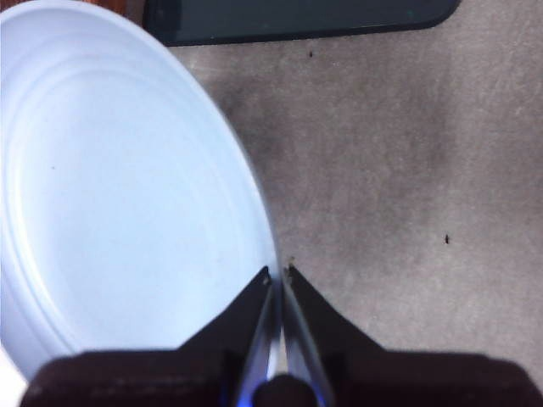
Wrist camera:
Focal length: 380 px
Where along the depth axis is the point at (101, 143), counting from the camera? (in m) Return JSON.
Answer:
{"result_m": 0.176}
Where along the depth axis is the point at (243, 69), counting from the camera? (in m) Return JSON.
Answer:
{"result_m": 0.320}
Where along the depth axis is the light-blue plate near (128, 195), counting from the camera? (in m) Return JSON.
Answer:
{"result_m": 0.178}
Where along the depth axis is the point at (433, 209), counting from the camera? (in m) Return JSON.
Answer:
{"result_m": 0.252}
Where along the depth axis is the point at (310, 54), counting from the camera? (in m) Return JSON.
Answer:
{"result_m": 0.298}
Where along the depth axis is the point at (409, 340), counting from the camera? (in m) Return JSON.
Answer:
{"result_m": 0.250}
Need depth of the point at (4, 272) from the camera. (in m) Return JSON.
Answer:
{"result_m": 0.205}
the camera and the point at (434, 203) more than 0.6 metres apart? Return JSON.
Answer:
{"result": false}
